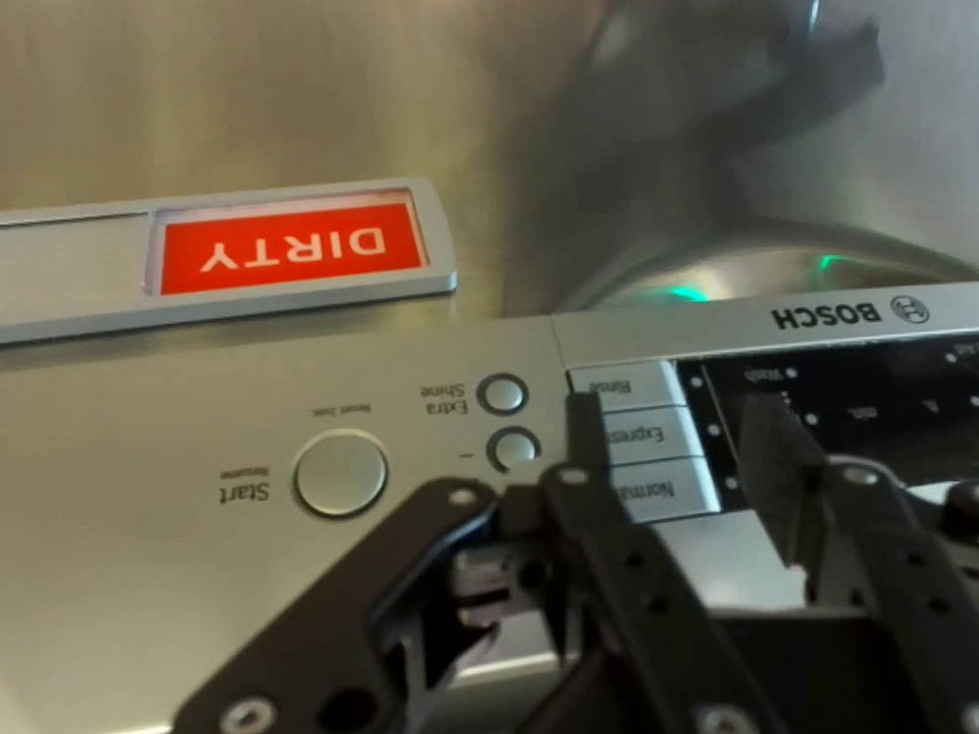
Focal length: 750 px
Q: Which side of the dark display is the inner side, facing the sign, in the image, right or left?
A: left
Q: Suppose the dark display leans over sideways onto the sign. Which side of the dark display should be propped, right or left, camera's view?
A: left
Q: If the round Start button near (341,472) were pushed directly toward the centre of the photo, which way would it move in the image, right or left?
A: right
Q: If y grows downward from the top of the photo, does the round Start button near (341,472) have a bigger y than the sign?
A: yes
Q: In a top-to-bottom list of what's in the photo, would the dark display be placed ahead of the sign?
A: no
